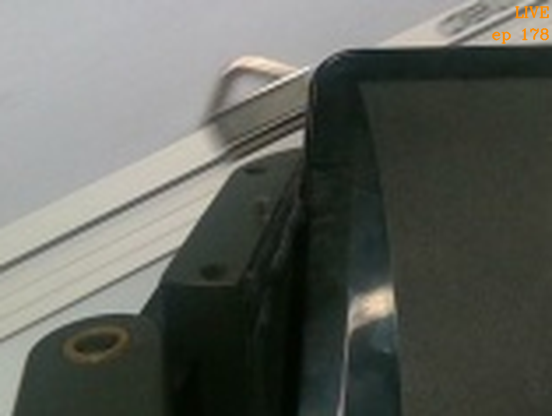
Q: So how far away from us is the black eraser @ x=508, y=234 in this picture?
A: 77 millimetres
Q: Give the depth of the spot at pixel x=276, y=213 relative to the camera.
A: 83 millimetres
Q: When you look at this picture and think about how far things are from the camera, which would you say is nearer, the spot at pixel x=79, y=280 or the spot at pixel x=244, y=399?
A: the spot at pixel x=244, y=399
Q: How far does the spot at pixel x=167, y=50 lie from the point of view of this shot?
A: 153 millimetres
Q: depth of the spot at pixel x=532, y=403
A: 68 millimetres
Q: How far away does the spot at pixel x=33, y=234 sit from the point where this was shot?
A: 124 millimetres
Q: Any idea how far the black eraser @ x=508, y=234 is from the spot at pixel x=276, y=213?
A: 25 millimetres
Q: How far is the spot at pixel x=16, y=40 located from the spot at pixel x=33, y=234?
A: 56 millimetres
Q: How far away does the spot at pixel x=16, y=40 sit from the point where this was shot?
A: 163 millimetres
